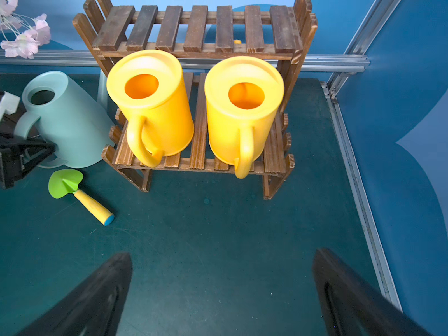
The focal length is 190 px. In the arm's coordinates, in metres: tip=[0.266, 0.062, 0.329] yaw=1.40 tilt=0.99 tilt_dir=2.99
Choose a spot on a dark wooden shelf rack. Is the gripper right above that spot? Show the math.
Dark wooden shelf rack: at (294, 21)
Spot straight below the gripper: (220, 277)
Offset right in the picture ≈ 0.109 m
Offset up in the picture ≈ 0.294 m
Picture right, in the arm's axes = (cos(yaw), sin(yaw)) = (cos(1.40), sin(1.40)) = (0.170, 0.985)
Picture up, in the arm's axes = (-sin(yaw), cos(yaw)) = (-0.985, 0.170)
Move = offset right · picture right + offset up · picture up = 0.109 · (0.170, 0.985) + 0.294 · (-0.985, 0.170) = (-0.271, 0.157) m
Target = tip + move = (0.266, 0.062) + (-0.271, 0.157) = (-0.005, 0.219) m
Length of the move = √((-0.271)² + 0.157²) = 0.313 m
Lined up (within 0.02 m)? 0.313 ≥ 0.02, so no
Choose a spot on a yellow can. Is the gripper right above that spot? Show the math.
Yellow can: at (144, 82)
Spot straight below the gripper: (220, 277)
Offset right in the picture ≈ -0.096 m
Offset up in the picture ≈ 0.202 m
Picture right, in the arm's axes = (cos(yaw), sin(yaw)) = (cos(1.40), sin(1.40)) = (0.170, 0.985)
Picture up, in the arm's axes = (-sin(yaw), cos(yaw)) = (-0.985, 0.170)
Move = offset right · picture right + offset up · picture up = -0.096 · (0.170, 0.985) + 0.202 · (-0.985, 0.170) = (-0.215, -0.060) m
Target = tip + move = (0.266, 0.062) + (-0.215, -0.060) = (0.051, 0.002) m
Length of the move = √((-0.215)² + (-0.060)²) = 0.223 m
Lined up (within 0.02 m)? 0.223 ≥ 0.02, so no
